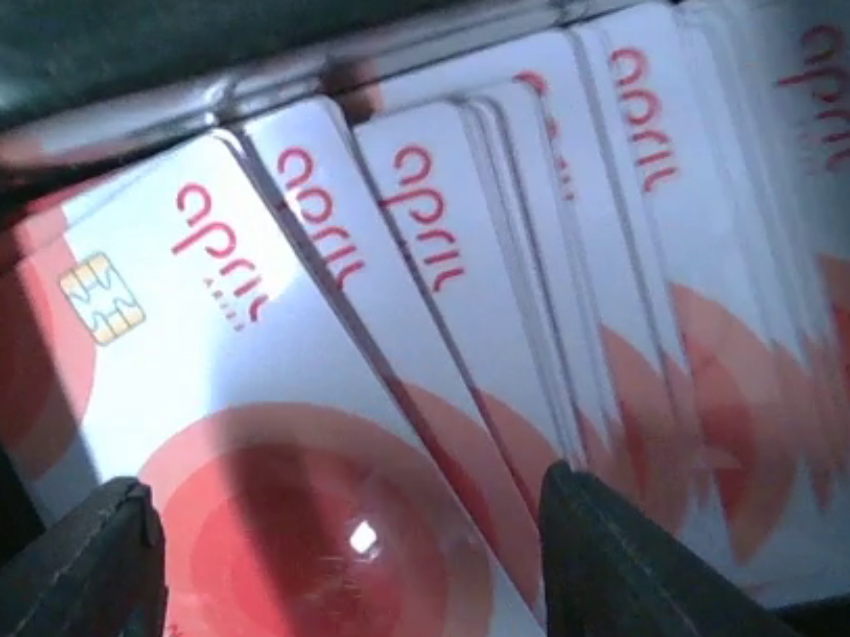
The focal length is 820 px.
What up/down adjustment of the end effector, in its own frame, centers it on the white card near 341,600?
In the tool frame, the vertical correction needed to align with the white card near 341,600 is 0.9 in down.
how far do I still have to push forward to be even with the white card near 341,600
Counting only the direction the gripper points, the white card near 341,600 is ahead of the jaw tips by 0.3 in.
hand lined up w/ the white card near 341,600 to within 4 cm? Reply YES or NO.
YES.
